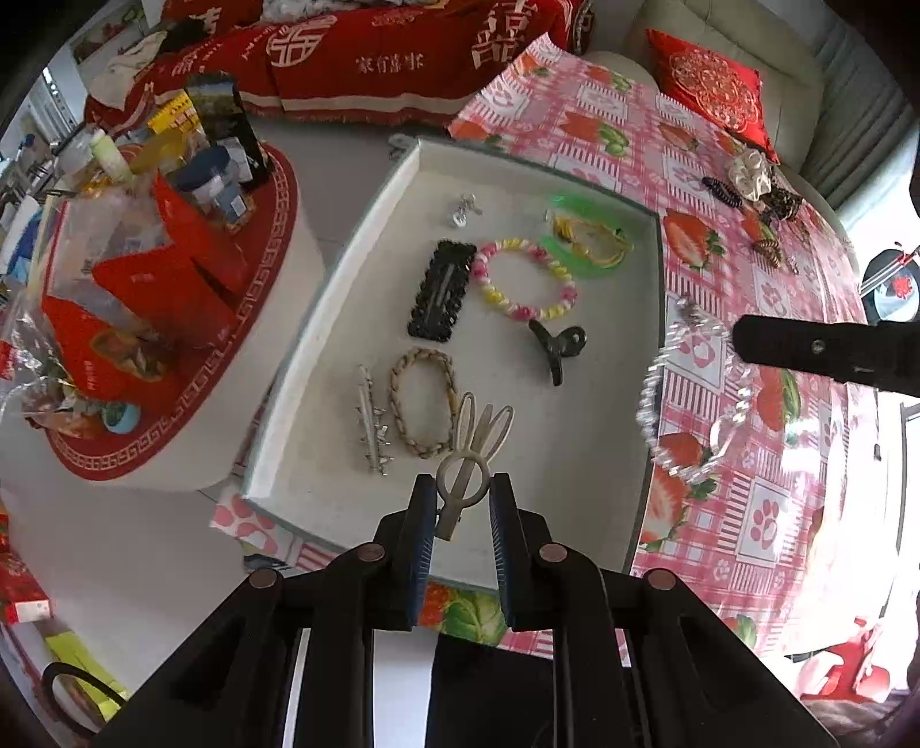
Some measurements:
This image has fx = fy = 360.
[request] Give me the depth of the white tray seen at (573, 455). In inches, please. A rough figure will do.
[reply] 8 inches or so.
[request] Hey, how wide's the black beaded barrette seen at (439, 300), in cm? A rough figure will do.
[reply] About 3 centimetres, judging by the image.
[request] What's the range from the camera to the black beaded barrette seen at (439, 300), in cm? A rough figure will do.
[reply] Depth: 21 centimetres.
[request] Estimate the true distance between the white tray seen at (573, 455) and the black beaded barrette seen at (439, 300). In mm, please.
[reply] That's roughly 126 millimetres.
